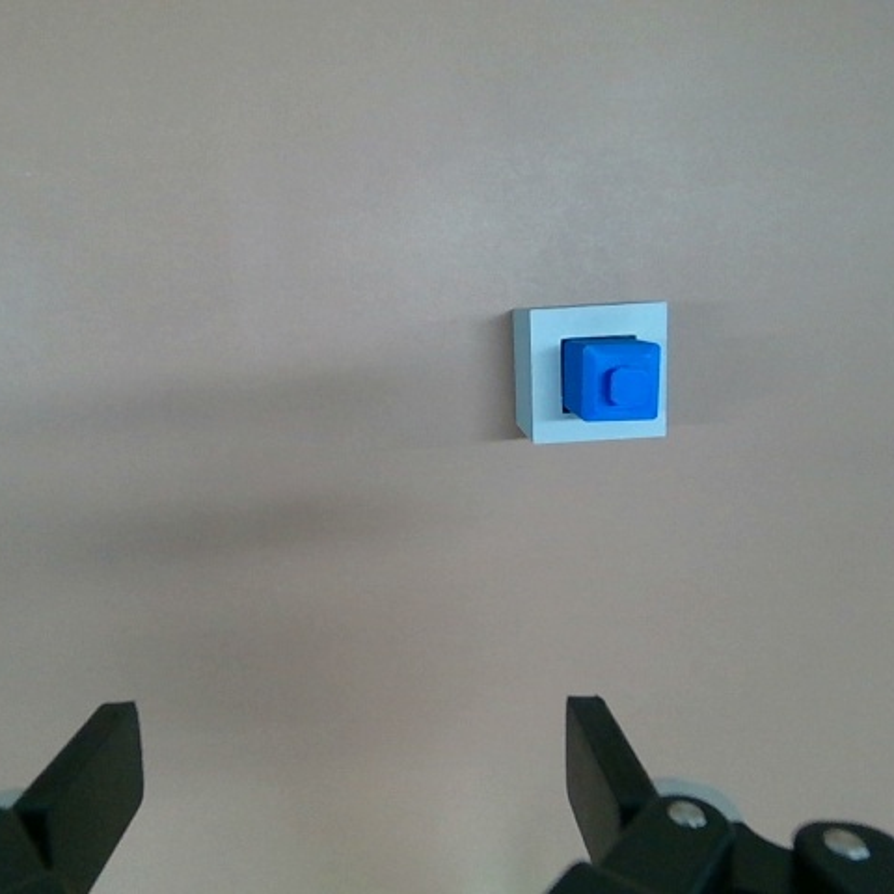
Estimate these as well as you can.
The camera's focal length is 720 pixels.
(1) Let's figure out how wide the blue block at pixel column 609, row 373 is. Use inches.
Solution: 2.3 in.
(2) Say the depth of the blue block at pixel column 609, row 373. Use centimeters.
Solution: 41.7 cm.
